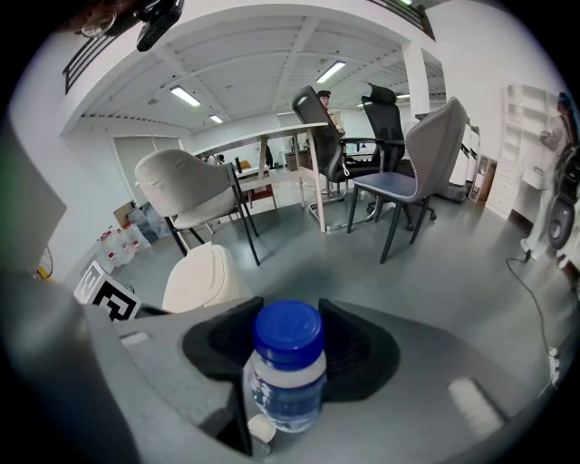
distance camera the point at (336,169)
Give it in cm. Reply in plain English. The z-distance from the camera to the point at (336,169) is 80.6 centimeters.
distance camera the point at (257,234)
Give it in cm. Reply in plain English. The z-distance from the camera to the point at (257,234) is 114.8 centimeters.
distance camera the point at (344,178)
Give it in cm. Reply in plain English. The z-distance from the camera to the point at (344,178) is 81.8 centimeters.
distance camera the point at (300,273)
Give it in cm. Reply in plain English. The z-distance from the camera to the point at (300,273) is 76.3 centimeters.
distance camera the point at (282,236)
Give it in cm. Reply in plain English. The z-distance from the camera to the point at (282,236) is 108.5 centimeters.
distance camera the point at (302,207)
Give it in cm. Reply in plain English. The z-distance from the camera to the point at (302,207) is 147.7 centimeters.
